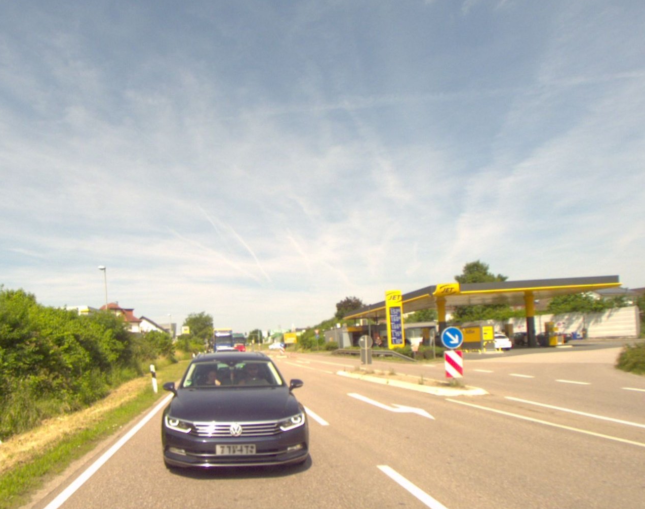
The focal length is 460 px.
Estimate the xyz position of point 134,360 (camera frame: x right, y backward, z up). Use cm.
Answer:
(-1221, -2741, -659)

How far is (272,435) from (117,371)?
17.6 meters

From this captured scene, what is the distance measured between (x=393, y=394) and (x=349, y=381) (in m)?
5.16

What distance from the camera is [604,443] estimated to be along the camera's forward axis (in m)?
7.70

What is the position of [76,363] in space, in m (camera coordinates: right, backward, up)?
(-8.73, -14.57, -3.70)

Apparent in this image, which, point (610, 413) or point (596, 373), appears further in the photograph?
point (596, 373)

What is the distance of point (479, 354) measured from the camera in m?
40.0

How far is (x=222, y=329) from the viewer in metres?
61.6

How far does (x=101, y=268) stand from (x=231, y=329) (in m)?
27.4

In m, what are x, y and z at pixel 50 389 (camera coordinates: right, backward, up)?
(-8.67, -12.76, -4.13)

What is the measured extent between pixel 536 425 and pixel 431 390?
4.88 m

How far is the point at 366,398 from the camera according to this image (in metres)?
13.2

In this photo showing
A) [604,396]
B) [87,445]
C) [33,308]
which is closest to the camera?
[87,445]

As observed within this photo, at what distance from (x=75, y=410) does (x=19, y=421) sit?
11.5 feet

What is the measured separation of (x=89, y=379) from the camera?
1464 cm

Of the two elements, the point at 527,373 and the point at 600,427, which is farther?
the point at 527,373

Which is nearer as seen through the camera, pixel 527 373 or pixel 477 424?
pixel 477 424

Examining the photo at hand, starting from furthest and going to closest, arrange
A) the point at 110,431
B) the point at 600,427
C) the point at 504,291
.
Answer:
the point at 504,291
the point at 600,427
the point at 110,431

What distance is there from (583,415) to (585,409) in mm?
892

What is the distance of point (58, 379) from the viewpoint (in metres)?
13.3

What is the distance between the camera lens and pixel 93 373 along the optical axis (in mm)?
15687

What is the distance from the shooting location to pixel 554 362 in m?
28.6

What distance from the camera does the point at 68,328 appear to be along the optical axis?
1667cm
